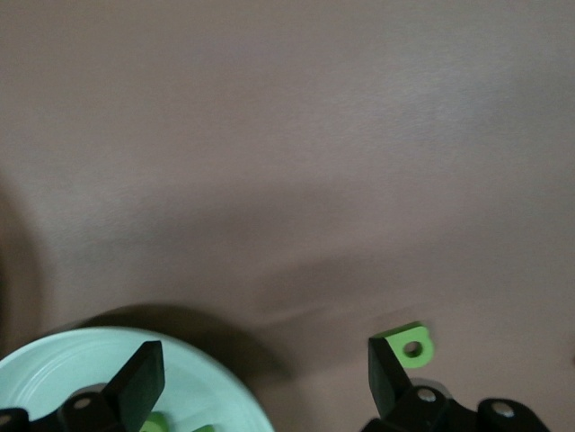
Find the left/right offset of the mint green plate at (40, 373) relative to the tips of the gripper.
[1] left: 140 mm
[2] right: 140 mm
1
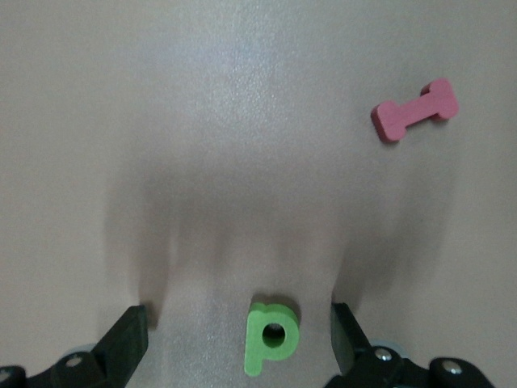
Find the left/right offset of the rounded green foam letter at (273, 331) relative to the tips of the gripper.
Right: 17 mm
